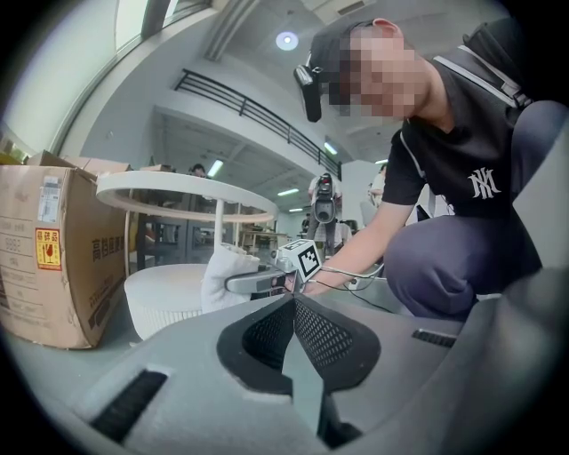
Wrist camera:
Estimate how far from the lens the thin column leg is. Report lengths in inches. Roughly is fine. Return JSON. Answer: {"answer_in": 8}
